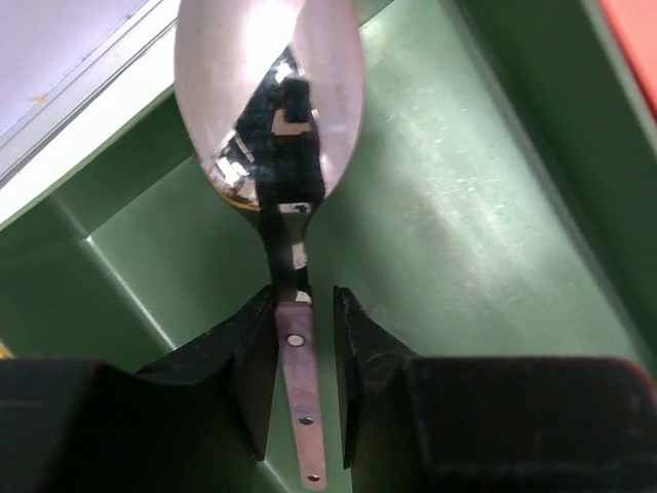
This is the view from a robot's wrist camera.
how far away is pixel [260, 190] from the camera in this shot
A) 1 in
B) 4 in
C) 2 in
B
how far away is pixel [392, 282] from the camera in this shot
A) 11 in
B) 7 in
B
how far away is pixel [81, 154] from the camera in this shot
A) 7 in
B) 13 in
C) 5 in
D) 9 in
A
